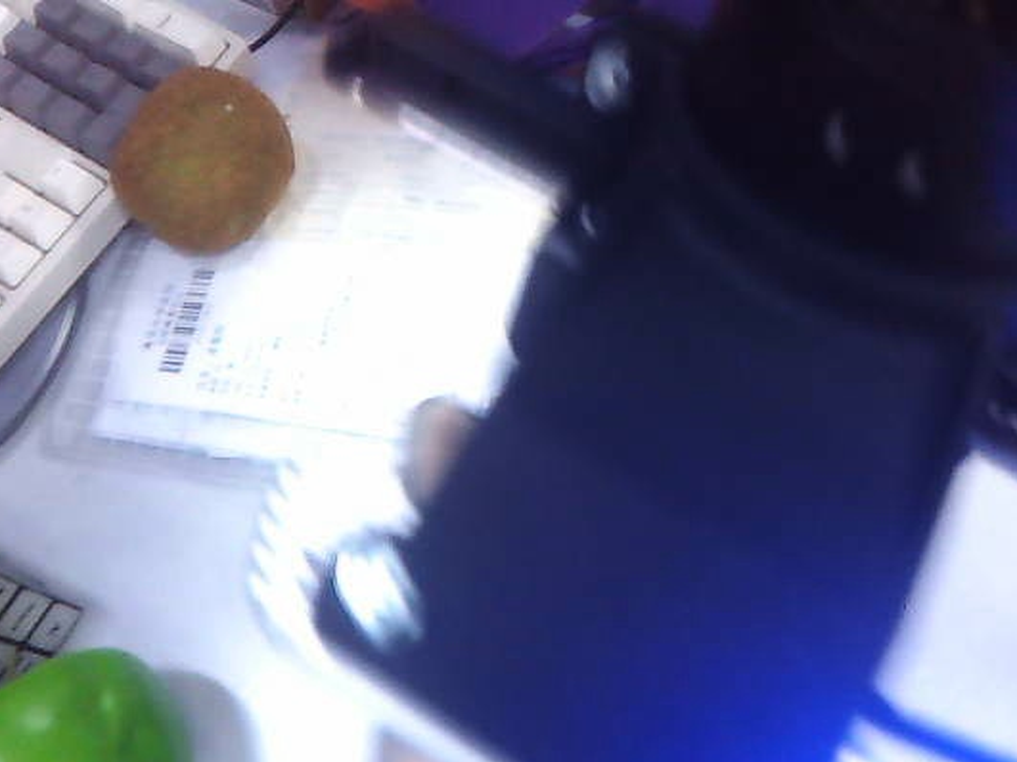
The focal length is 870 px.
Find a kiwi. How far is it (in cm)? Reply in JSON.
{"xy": [202, 173], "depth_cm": 32.7}
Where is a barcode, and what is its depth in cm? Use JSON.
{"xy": [184, 326], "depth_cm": 35.6}
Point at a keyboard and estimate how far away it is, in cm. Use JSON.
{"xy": [18, 94], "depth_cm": 35.9}
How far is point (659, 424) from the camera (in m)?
0.089
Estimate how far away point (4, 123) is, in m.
0.359
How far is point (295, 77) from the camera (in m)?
0.398
